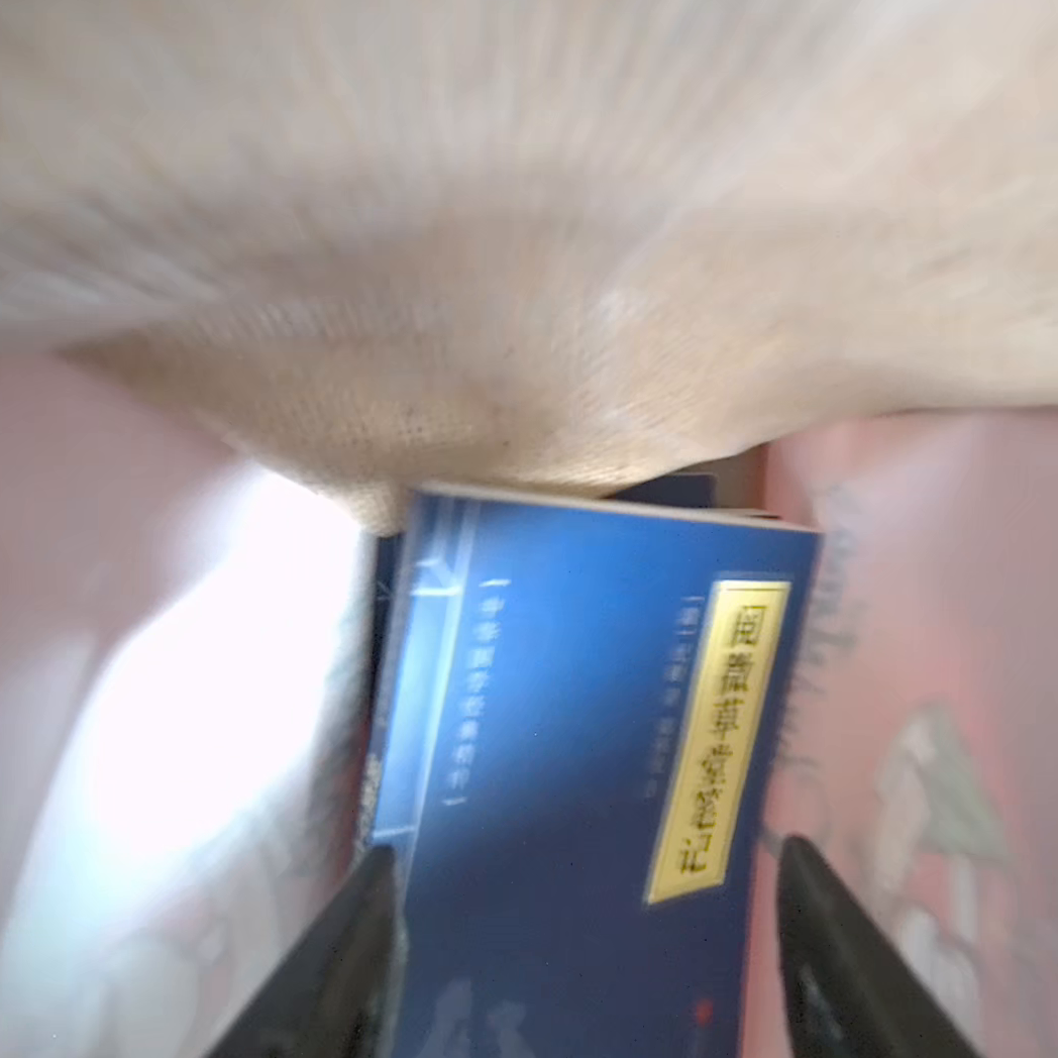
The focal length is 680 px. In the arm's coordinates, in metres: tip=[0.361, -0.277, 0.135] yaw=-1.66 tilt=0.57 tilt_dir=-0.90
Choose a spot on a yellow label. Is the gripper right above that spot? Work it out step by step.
Yellow label: at (748, 605)
Going straight down, the gripper lands at: (491, 742)
Offset right in the picture ≈ 0.067 m
Offset up in the picture ≈ 0.018 m
Picture right, in the arm's axes = (cos(yaw), sin(yaw)) = (cos(-1.66), sin(-1.66)) = (-0.089, -0.996)
Picture up, in the arm's axes = (-sin(yaw), cos(yaw)) = (0.996, -0.089)
Move = offset right · picture right + offset up · picture up = 0.067 · (-0.089, -0.996) + 0.018 · (0.996, -0.089) = (0.012, -0.068) m
New position = tip + move = (0.361, -0.277) + (0.012, -0.068) = (0.373, -0.345) m
Length of the move = √(0.012² + (-0.068)²) = 0.069 m
Lined up (within 0.02 m)? 0.069 ≥ 0.02, so no
